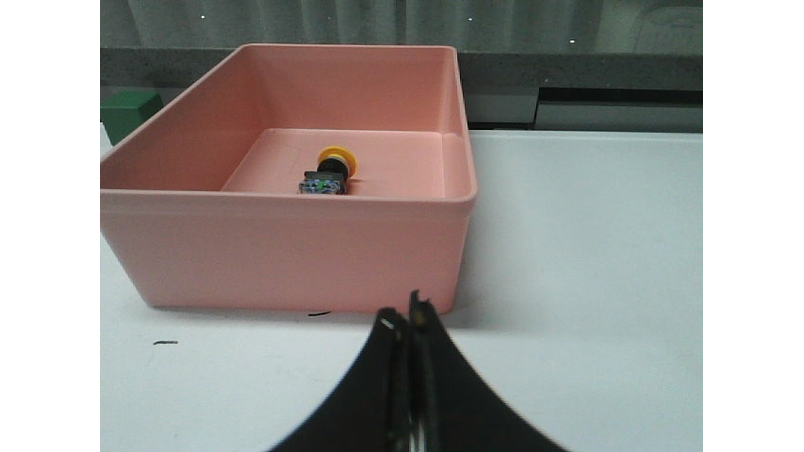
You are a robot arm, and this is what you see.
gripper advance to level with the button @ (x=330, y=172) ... 12.4 in
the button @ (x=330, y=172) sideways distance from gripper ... Left: 2.7 in
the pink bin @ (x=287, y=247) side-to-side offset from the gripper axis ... Left: 2.9 in
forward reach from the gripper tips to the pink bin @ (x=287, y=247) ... 6.5 in
